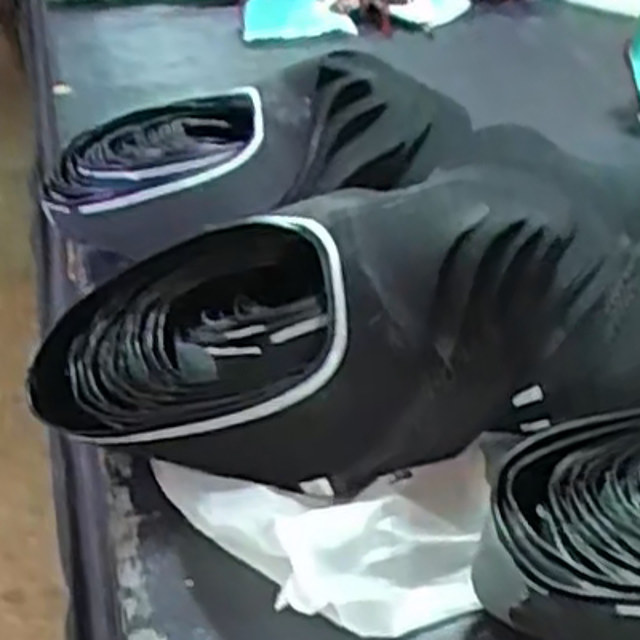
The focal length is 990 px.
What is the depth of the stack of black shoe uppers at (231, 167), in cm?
73.9
